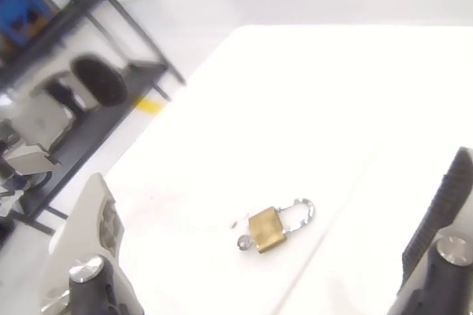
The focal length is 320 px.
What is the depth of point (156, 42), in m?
2.71
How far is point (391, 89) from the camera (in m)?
0.41
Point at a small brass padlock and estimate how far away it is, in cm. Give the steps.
Pixel: (268, 231)
Edge pixels: (238, 245), (313, 204)
Apparent span = √((313 − 238)² + (245 − 204)²) = 85 px
True span ≈ 10.1 cm
Depth = focal length × true span / apparent span = 320 × 10.1 / 85 = 38.0 cm
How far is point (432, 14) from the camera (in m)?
1.39
